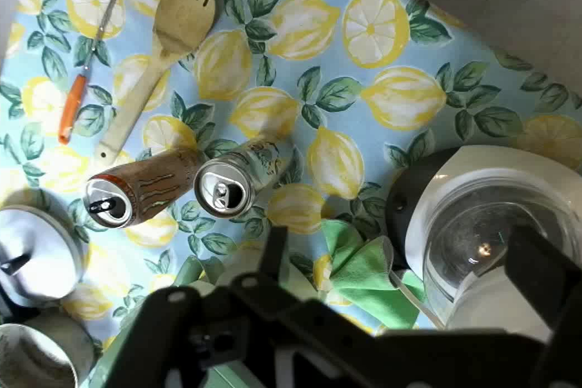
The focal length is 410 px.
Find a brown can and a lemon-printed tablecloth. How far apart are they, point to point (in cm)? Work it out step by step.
Brown can: at (158, 183), depth ≈ 43.3 cm
Lemon-printed tablecloth: at (338, 60), depth ≈ 46.1 cm
Offset across the image ≈ 23.7 cm
Depth offset = 46.1 - 43.3 = 2.8 cm
Straight-line distance = √(offset across the image² + depth offset²) = √(23.7² + 2.8²) = 23.9 cm
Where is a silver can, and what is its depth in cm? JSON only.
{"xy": [245, 174], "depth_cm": 36.1}
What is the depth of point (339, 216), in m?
0.520
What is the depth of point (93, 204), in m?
0.397
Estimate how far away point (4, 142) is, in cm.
58.0
